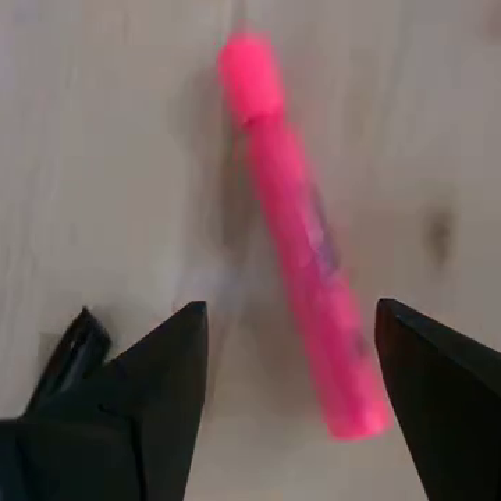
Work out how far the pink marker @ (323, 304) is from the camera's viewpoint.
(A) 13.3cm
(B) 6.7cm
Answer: A
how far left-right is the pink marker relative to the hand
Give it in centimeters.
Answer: 0.9cm to the right.
